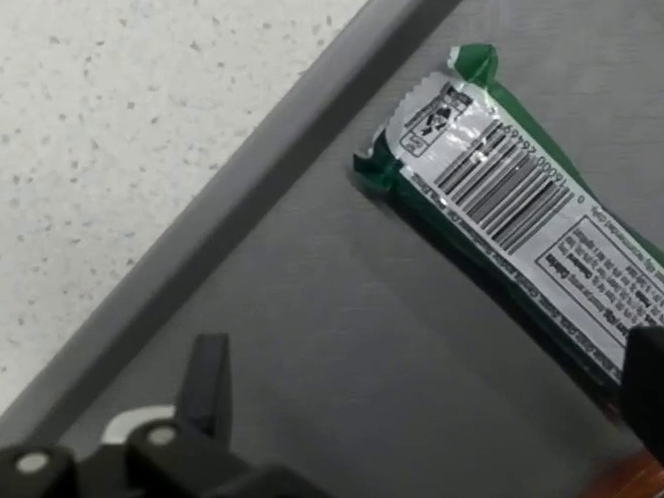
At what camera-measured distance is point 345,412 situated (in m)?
0.252

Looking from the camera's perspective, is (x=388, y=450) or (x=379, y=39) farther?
(x=388, y=450)

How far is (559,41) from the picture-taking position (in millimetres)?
231

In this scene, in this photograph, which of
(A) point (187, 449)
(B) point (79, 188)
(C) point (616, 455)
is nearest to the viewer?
(A) point (187, 449)

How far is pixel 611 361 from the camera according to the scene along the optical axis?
0.225m

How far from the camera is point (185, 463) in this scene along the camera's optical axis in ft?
0.337

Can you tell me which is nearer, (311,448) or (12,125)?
(12,125)

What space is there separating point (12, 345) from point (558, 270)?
0.180m

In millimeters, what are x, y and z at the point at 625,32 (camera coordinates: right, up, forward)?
(89, 66, 232)

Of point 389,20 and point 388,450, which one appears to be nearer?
point 389,20

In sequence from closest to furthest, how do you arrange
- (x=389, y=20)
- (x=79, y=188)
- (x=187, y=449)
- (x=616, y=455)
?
(x=187, y=449) → (x=389, y=20) → (x=79, y=188) → (x=616, y=455)

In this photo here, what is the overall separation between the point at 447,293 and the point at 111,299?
10.9 centimetres

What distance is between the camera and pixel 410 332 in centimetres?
24.7

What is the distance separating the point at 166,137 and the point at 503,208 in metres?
0.107

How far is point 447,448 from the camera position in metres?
0.256

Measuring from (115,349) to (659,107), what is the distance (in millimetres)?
188

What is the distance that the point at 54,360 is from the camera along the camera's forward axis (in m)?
0.228

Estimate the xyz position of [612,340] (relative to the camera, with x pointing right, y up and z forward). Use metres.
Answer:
(0.083, -0.027, 0.222)

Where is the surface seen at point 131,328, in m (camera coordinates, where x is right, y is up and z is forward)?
(-0.064, -0.025, 0.229)

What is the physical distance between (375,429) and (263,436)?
39mm

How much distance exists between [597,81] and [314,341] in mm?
121

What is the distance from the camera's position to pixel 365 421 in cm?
25.3

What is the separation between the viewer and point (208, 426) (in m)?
0.119
